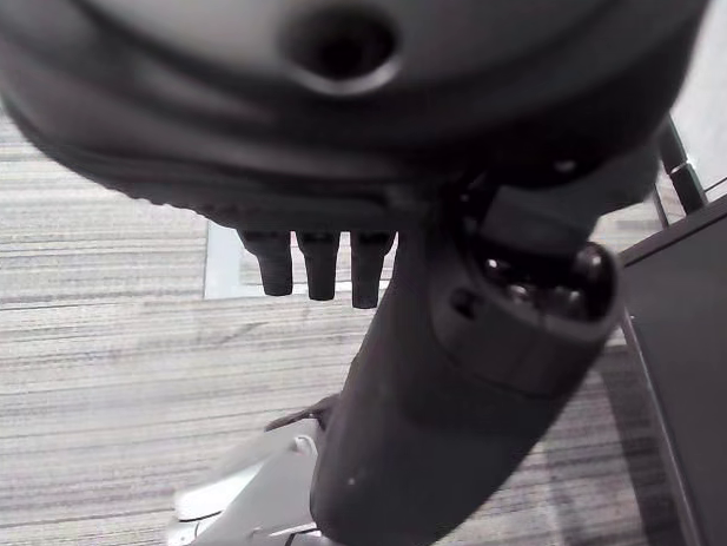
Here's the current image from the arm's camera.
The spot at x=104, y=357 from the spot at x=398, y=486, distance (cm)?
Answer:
About 66.5 cm.
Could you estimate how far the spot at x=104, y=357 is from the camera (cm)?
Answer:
Roughly 58.0 cm.
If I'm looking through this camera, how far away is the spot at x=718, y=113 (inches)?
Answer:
Around 28.6 in.
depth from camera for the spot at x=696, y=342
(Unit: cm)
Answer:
I'd say 33.1 cm.
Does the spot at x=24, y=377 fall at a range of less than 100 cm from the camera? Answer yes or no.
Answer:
yes
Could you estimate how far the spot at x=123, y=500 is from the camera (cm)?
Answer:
It's roughly 51.2 cm from the lens.
